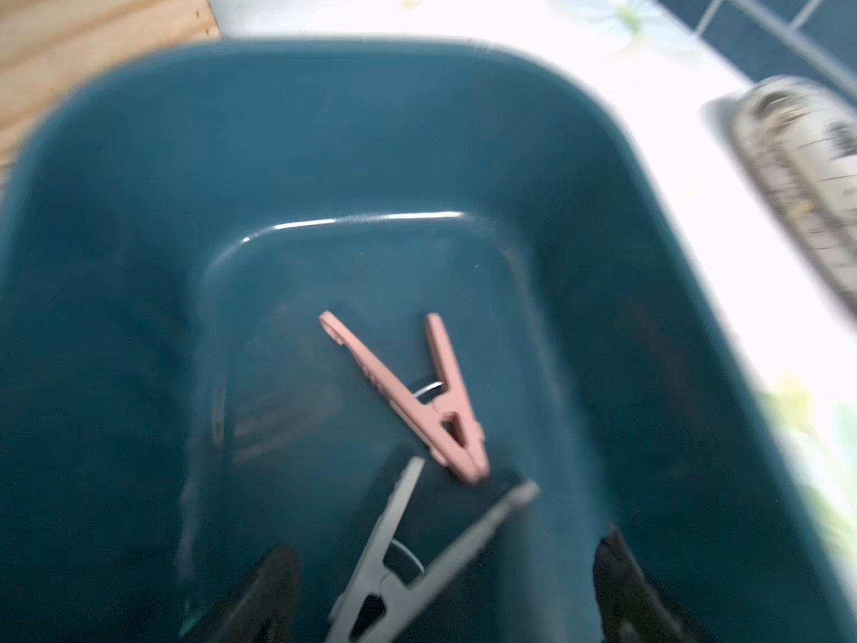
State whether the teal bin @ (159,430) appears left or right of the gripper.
Left.
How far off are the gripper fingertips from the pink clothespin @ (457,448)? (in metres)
0.035 metres in a straight line.
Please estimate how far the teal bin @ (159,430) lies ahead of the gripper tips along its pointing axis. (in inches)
1.0 inches in the pointing direction.
